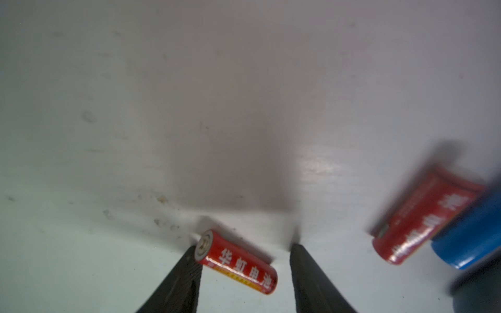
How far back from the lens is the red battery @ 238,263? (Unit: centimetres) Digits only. 8.5
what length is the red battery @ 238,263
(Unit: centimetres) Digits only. 4.9
